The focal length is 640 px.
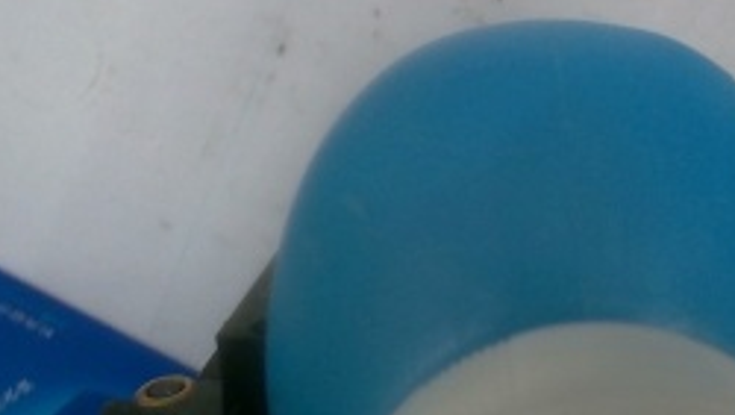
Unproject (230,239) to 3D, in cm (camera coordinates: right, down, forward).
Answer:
(-5.9, 1.5, 29.3)

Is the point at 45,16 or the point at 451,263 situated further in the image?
the point at 45,16

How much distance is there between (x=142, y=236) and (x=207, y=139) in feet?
0.179

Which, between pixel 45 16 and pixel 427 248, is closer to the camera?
pixel 427 248

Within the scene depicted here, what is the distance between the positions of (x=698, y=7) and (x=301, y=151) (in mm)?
171

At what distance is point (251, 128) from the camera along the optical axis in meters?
0.281

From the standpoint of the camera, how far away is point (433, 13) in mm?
259

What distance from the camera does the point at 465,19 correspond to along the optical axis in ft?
0.843

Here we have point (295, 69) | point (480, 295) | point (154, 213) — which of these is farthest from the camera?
point (154, 213)

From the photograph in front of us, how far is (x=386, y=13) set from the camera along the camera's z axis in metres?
0.262

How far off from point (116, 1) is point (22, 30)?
0.141 feet

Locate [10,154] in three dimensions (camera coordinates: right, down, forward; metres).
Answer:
(-0.154, -0.022, 0.302)

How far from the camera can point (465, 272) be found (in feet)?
0.254

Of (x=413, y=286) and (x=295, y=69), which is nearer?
(x=413, y=286)

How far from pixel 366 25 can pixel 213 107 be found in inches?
2.88

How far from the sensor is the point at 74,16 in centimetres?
28.5

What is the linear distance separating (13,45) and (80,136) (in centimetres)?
4.4

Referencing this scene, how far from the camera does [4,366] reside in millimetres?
257

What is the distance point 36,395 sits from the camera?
250mm

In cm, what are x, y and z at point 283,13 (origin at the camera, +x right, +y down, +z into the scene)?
(-3.3, -7.8, 26.9)

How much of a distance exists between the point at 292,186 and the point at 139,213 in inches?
2.77

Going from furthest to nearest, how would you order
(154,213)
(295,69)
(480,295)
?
(154,213), (295,69), (480,295)

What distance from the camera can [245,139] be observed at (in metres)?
0.282
